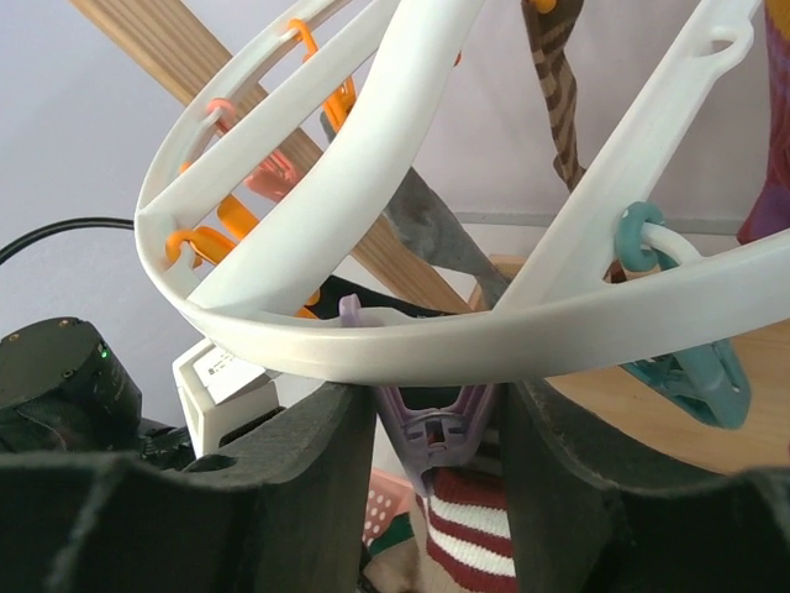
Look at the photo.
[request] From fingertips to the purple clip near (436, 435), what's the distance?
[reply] approx. 0.8 in
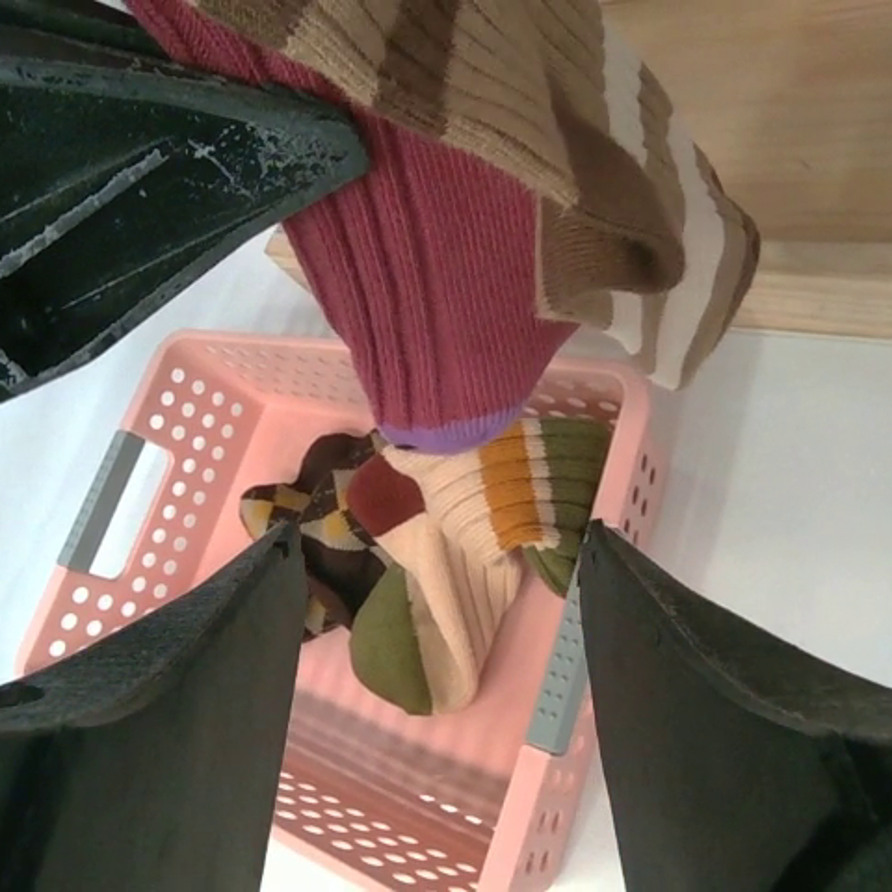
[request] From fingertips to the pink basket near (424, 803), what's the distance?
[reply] approx. 10.1 in
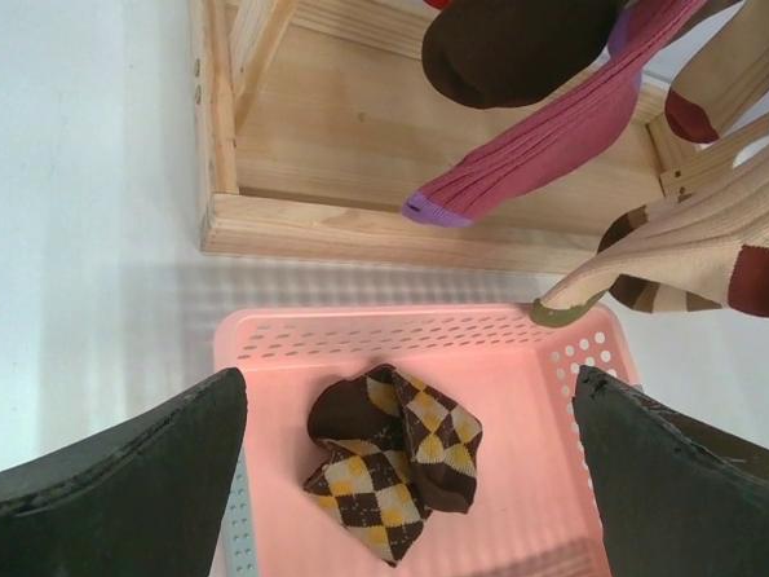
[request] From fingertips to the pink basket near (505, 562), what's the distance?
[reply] approx. 11.7 in
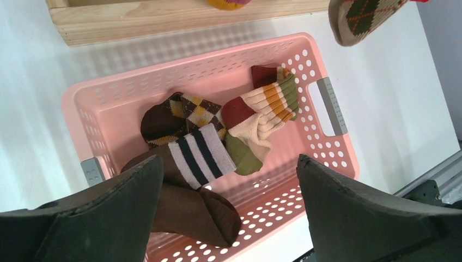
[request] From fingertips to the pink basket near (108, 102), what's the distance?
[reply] approx. 7.5 in
